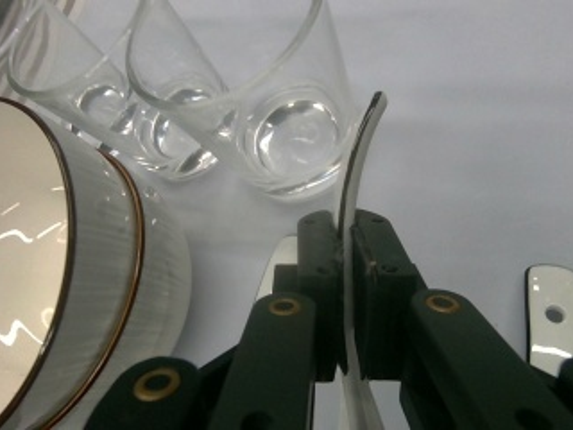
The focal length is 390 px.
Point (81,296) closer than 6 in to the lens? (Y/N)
Y
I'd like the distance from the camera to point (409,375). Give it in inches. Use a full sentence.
Looking through the camera, point (409,375) is about 2.9 in away.
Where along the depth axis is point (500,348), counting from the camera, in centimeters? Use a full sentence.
Along the camera's viewing axis, point (500,348) is 5.7 cm out.
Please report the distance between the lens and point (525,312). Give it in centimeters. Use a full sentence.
The estimated depth of point (525,312) from the camera is 13.7 cm.
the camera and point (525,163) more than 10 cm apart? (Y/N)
Y
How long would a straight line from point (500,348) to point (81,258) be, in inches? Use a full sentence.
The straight-line distance between point (500,348) and point (81,258) is 4.1 in.
